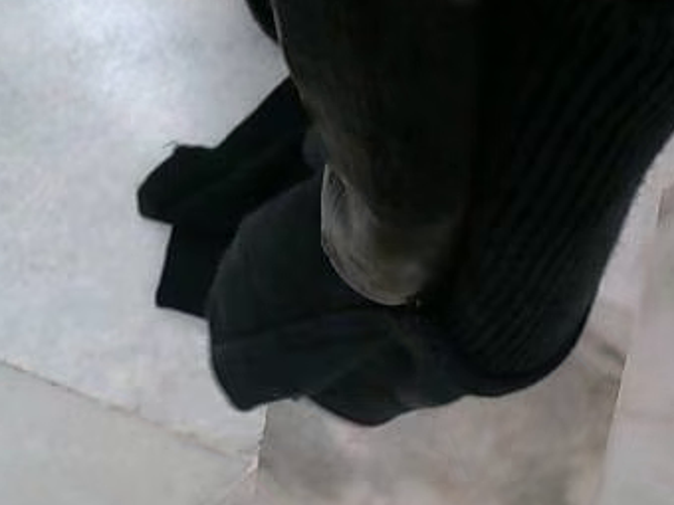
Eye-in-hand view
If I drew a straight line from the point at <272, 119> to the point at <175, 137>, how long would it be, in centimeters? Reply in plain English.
In the real scene, the point at <272, 119> and the point at <175, 137> are separated by 7.5 centimeters, point to point.
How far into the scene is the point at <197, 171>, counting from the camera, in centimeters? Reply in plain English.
The point at <197, 171> appears at a camera distance of 63.7 centimeters.
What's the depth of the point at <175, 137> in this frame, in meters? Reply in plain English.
The distance between the lens and the point at <175, 137> is 0.641 meters.
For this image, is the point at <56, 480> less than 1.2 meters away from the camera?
yes
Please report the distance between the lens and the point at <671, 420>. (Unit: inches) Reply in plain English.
The z-distance from the camera to the point at <671, 420> is 27.3 inches.
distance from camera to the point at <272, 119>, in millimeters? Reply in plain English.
Looking through the camera, the point at <272, 119> is about 632 millimeters away.
